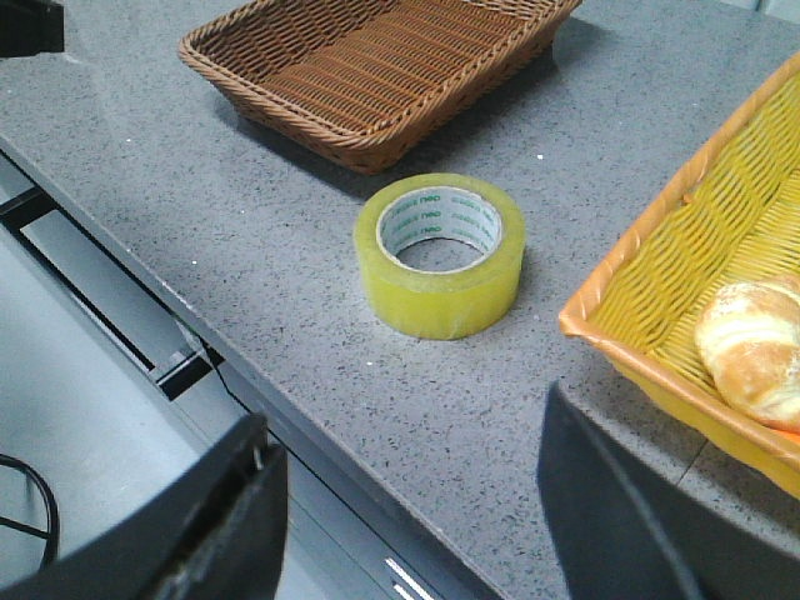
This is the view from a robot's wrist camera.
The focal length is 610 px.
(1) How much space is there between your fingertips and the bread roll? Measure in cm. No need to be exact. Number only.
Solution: 27
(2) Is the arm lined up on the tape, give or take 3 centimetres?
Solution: no
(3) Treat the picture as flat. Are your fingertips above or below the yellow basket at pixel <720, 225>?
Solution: below
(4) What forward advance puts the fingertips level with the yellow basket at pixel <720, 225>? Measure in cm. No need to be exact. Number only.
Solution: 30
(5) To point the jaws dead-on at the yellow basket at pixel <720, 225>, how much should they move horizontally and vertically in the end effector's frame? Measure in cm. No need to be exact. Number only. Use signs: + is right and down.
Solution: (+21, +4)
